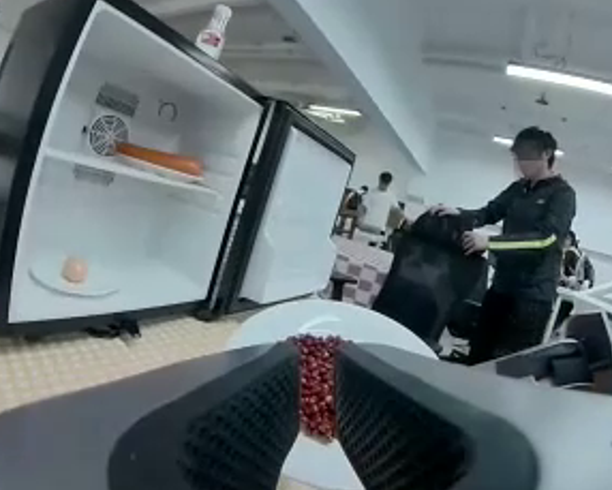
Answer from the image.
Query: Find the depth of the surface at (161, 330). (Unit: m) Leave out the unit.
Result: 0.59
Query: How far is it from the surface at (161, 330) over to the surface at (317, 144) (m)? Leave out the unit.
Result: 0.53
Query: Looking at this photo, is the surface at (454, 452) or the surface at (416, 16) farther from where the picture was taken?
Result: surface at (416, 16)
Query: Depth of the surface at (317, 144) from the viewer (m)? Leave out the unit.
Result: 0.75
